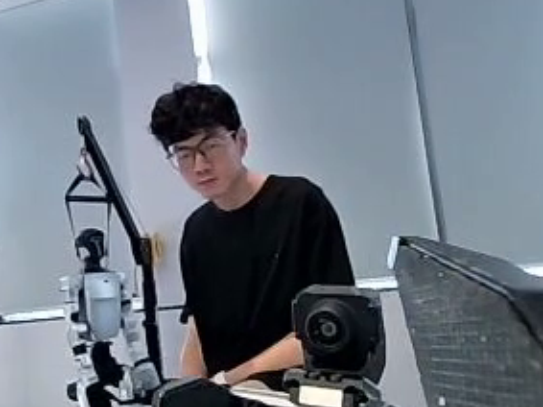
Prompt: Between the point at [350, 396] and the point at [190, 246], what's closest to the camera?
Response: The point at [350, 396] is closest.

Prompt: Between the point at [471, 354] and the point at [242, 256], what's closest to the camera?
Response: The point at [471, 354] is closest.

Prompt: Quick one: depth of the point at [298, 273]?
Response: The camera is 4.0 feet from the point at [298, 273].

Prompt: I'd like the distance from the camera to the point at [329, 210].
Response: It's roughly 4.2 feet from the lens.

Prompt: Depth of the point at [231, 185] from the viewer?
Response: It's about 4.1 feet away.

Prompt: How far would I have to move to get from the point at [350, 396] to the point at [329, 210] in a straight line?
Response: approx 3.2 feet

